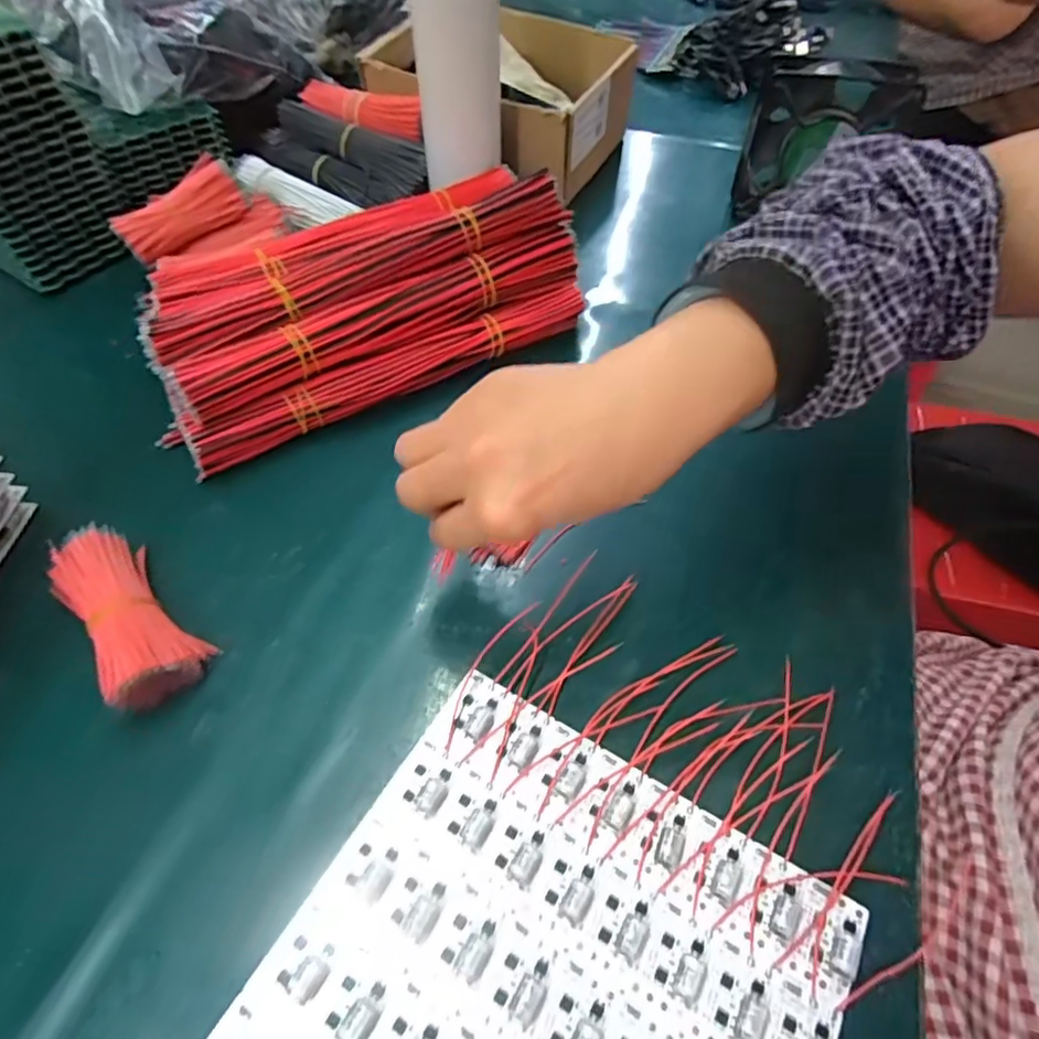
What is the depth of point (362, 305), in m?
0.408
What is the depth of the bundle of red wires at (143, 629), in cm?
32.6
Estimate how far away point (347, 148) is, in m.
0.567
